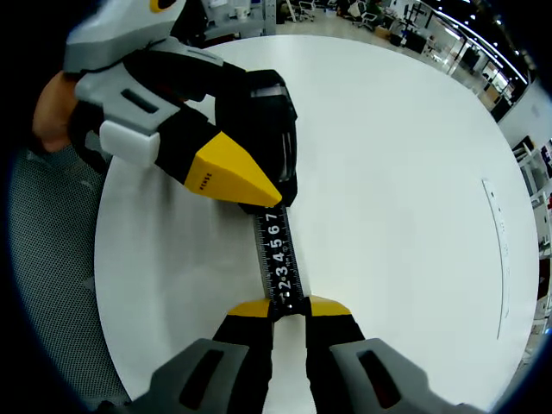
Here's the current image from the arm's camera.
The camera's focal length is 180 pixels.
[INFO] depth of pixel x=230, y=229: 14.2 centimeters
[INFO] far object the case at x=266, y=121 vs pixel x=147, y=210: pixel x=147, y=210
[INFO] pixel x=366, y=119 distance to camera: 18.3 centimeters
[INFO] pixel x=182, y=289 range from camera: 12.5 centimeters
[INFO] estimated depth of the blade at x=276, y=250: 11.3 centimeters
